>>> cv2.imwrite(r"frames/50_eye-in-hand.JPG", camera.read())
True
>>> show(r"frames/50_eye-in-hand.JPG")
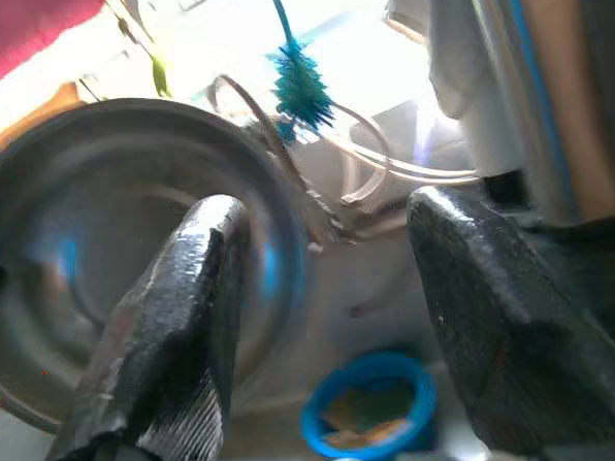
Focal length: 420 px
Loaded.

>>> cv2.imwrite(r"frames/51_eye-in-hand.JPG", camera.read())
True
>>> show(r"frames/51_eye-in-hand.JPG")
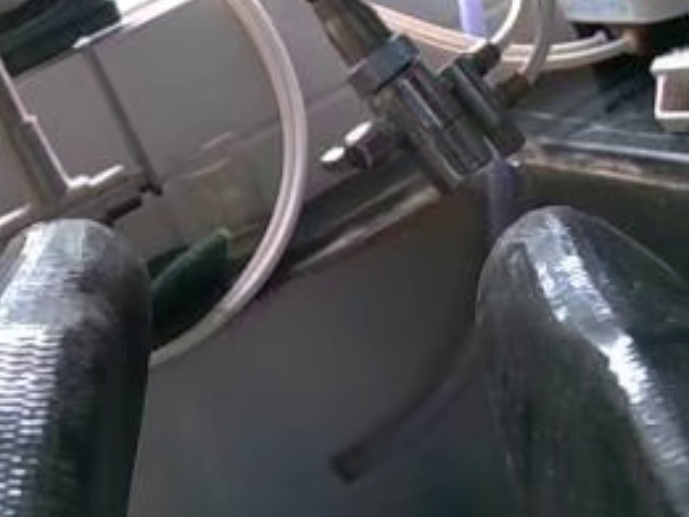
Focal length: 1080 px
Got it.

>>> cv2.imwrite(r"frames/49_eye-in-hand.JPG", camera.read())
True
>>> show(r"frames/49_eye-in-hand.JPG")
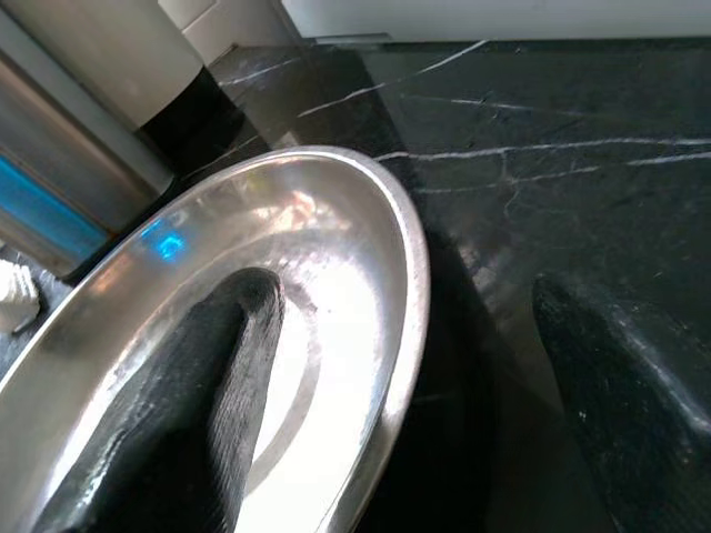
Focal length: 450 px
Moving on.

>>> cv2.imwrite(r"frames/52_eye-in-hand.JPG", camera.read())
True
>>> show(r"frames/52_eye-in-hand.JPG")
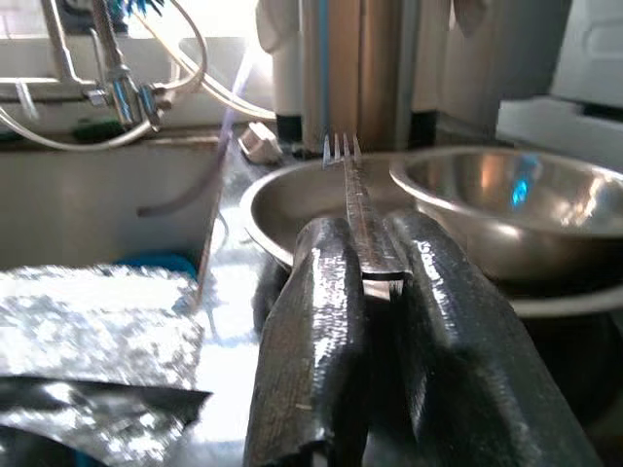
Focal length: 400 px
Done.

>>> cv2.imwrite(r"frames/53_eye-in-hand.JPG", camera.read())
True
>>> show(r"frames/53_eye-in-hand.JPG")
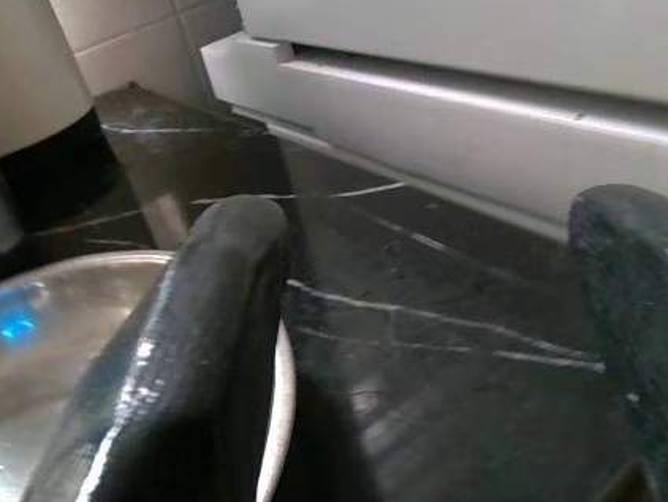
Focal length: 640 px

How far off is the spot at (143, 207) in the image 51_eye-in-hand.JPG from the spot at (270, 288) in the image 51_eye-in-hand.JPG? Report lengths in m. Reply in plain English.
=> Measured in 3D, the distance from the spot at (270, 288) in the image 51_eye-in-hand.JPG to the spot at (143, 207) in the image 51_eye-in-hand.JPG is 0.072 m.
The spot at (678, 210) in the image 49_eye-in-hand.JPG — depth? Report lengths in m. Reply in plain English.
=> The camera depth at the spot at (678, 210) in the image 49_eye-in-hand.JPG is 0.124 m.
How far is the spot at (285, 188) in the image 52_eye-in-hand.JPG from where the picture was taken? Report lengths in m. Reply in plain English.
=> The estimated depth of the spot at (285, 188) in the image 52_eye-in-hand.JPG from the camera is 0.240 m.
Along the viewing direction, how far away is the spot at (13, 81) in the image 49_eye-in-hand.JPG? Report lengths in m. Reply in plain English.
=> The spot at (13, 81) in the image 49_eye-in-hand.JPG is at a depth of 0.238 m.
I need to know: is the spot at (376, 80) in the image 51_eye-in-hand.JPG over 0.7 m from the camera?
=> no
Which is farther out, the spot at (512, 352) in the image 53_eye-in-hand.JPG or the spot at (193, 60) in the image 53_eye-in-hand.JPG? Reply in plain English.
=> Of the spot at (512, 352) in the image 53_eye-in-hand.JPG and the spot at (193, 60) in the image 53_eye-in-hand.JPG, the one sitting further away is the spot at (193, 60) in the image 53_eye-in-hand.JPG.
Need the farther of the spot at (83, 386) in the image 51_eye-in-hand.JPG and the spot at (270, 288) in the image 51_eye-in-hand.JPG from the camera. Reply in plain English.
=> Of the pair the spot at (83, 386) in the image 51_eye-in-hand.JPG and the spot at (270, 288) in the image 51_eye-in-hand.JPG, the one farther out is the spot at (270, 288) in the image 51_eye-in-hand.JPG.
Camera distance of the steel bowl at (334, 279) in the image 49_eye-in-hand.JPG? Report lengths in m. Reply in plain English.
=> Looking through the camera, the steel bowl at (334, 279) in the image 49_eye-in-hand.JPG is about 0.166 m away.
